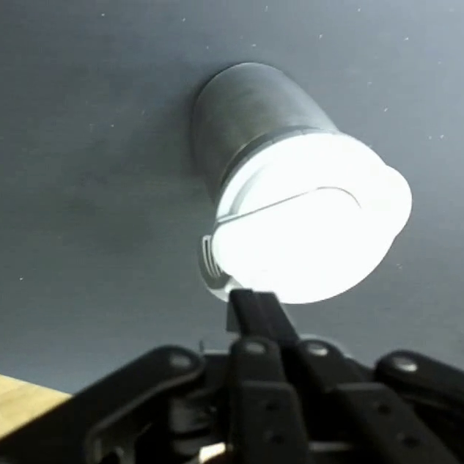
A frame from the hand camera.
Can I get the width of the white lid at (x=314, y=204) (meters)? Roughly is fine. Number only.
0.09
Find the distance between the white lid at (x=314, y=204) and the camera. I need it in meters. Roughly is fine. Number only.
0.25
